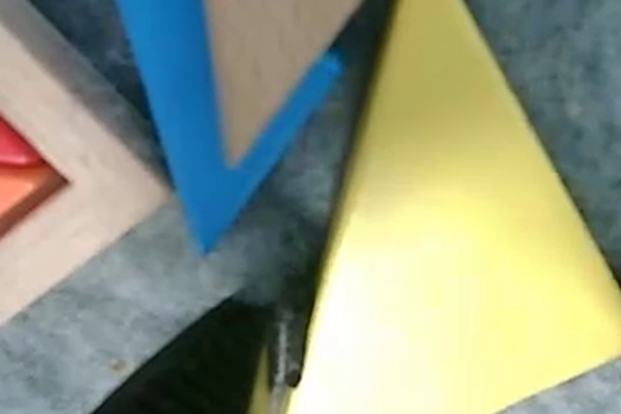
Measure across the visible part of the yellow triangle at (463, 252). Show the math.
Physical size ≈ 4.2 cm
Opposite edges: (337, 220), (620, 293)
Size in pixels = sqrt((620 - 337)^2 + (293 - 220)^2) = 292 px
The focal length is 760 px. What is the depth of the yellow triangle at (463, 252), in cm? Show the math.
Depth = focal length * physical size / size in pixels = 760 * 4.2 / 292 = 10.9 cm
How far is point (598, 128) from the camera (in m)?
0.105
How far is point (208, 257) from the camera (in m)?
0.115
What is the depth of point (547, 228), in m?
0.103
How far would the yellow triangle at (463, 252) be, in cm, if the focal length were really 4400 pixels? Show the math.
Depth = focal length * physical size / size in pixels = 4400 * 4.2 / 292 = 63.3 cm
